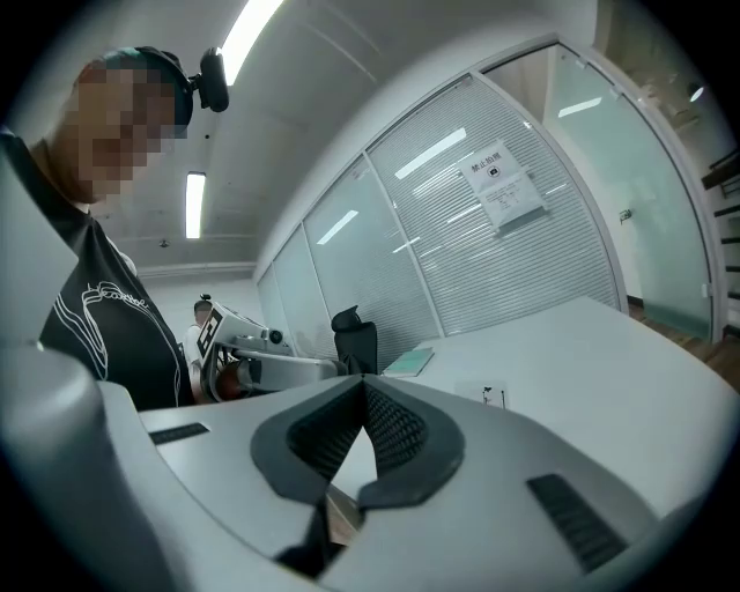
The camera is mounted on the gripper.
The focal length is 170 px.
Seen from the camera, the surface at x=387, y=153 lies at a depth of one hundred nineteen centimetres.
The distance between the lens and the surface at x=221, y=253 is three hundred one centimetres.
From the viewpoint of this photo, the surface at x=355, y=272 is one hundred fifty-five centimetres away.
In this image, the depth of the surface at x=234, y=304 is roughly three hundred fourteen centimetres.
The surface at x=355, y=272 and the surface at x=288, y=338 sit about one hundred eighty-eight centimetres from each other.
The distance between the lens and the surface at x=288, y=338 is two hundred sixty-seven centimetres.
The direct distance between the surface at x=234, y=304 and the surface at x=222, y=176 works out to two hundred forty-six centimetres.
The distance of the surface at x=324, y=152 from the surface at x=387, y=153 is about ninety-seven centimetres.
